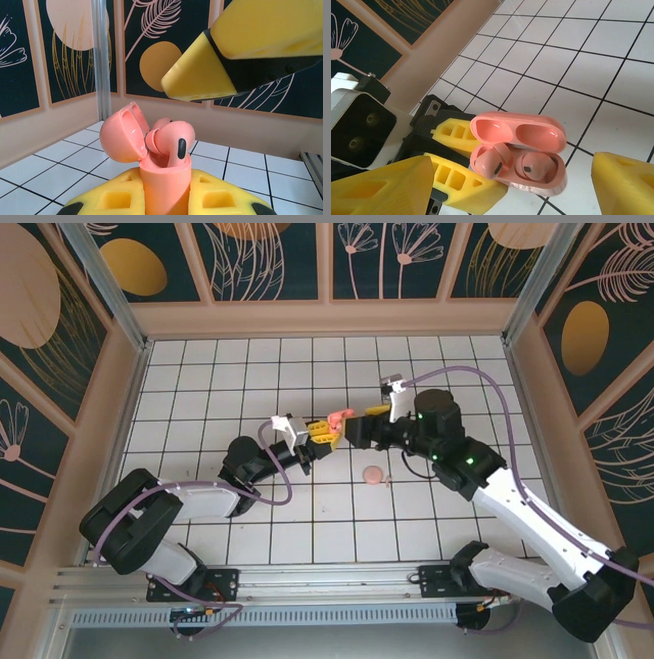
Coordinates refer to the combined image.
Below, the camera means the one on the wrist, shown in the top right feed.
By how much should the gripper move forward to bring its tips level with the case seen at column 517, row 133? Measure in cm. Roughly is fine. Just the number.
3

